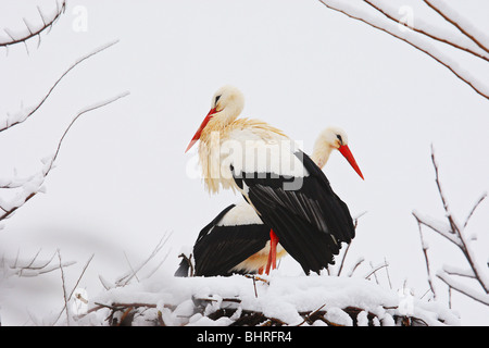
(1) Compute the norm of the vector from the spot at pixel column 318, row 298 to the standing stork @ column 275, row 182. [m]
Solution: approx. 0.92 m
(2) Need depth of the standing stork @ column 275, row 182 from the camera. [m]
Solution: approx. 3.01 m
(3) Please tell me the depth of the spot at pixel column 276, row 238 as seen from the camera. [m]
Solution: approx. 2.99 m
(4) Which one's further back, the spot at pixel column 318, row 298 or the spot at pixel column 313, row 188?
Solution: the spot at pixel column 313, row 188
